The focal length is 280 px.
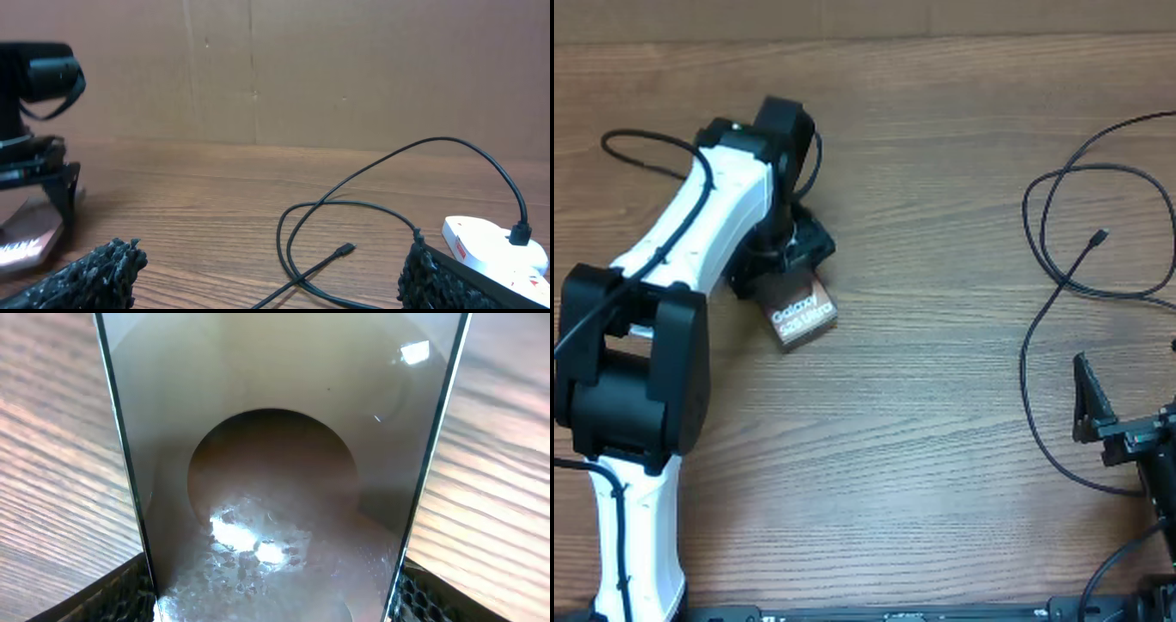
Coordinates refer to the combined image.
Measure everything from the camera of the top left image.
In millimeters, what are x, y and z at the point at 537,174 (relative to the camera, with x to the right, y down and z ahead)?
(478, 37, 498)

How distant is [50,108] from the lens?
0.741 metres

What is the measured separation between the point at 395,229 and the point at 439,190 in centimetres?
14.5

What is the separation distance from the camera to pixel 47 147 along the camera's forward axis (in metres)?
0.347

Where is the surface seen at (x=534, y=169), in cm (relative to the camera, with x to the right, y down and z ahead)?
(48.4, 3.0, 51.1)

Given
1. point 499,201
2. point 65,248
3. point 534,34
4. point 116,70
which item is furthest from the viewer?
point 116,70

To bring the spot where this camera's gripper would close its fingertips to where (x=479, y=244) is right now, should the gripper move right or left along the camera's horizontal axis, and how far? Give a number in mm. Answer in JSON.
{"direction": "right", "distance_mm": 210}

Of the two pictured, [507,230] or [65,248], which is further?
[65,248]

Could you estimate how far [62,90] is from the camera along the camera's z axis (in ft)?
1.088

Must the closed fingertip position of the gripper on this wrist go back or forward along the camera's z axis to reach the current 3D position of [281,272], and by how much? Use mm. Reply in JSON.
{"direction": "forward", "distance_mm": 224}

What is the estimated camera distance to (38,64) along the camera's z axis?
0.307 m

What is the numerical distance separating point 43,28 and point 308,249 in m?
0.782

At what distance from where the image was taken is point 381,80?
0.552 m

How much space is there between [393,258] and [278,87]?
1.315 ft

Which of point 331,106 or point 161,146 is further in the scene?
point 161,146

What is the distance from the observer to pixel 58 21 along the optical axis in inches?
25.17

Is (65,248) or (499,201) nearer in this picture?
(65,248)

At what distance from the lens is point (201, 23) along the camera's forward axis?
57.9 centimetres

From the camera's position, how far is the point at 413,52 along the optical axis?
1.709ft

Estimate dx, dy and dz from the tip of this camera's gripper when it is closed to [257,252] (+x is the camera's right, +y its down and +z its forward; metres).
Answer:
(-0.019, 0.089, 0.253)

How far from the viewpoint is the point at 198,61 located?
612 millimetres

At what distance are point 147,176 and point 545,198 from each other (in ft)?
2.209

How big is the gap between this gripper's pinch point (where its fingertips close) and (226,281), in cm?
24.7

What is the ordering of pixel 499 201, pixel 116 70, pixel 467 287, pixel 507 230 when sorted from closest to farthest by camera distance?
pixel 467 287 → pixel 507 230 → pixel 499 201 → pixel 116 70

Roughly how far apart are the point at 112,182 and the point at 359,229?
1.443 feet

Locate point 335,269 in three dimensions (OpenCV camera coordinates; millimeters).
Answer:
(72, 134, 322)

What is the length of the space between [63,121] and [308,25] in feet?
2.271
